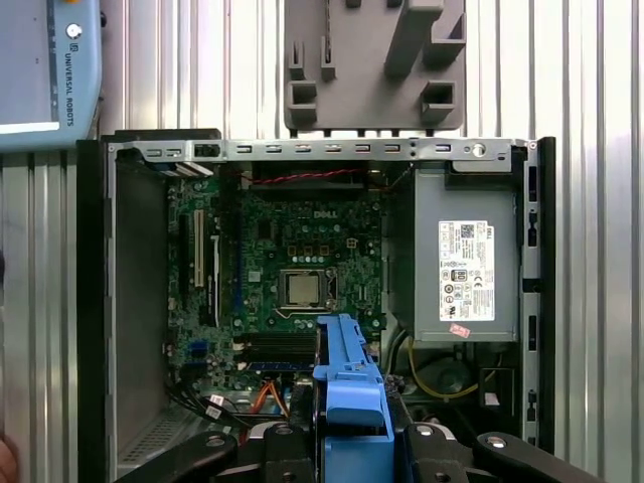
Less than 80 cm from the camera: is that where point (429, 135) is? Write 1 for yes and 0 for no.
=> 1
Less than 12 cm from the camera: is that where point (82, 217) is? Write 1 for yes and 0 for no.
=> 0
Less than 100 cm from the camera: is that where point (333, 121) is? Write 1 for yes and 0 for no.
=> 1
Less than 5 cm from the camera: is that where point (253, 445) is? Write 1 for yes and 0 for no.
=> 0
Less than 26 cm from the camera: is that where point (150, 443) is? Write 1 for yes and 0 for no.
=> 0
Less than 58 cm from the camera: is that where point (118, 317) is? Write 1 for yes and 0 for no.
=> 1
